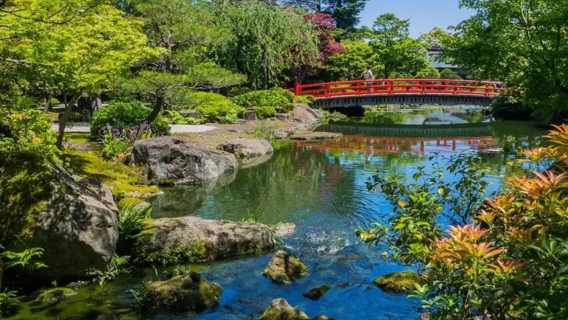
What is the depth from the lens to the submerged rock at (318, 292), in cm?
587.9
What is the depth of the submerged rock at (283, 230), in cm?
840.6
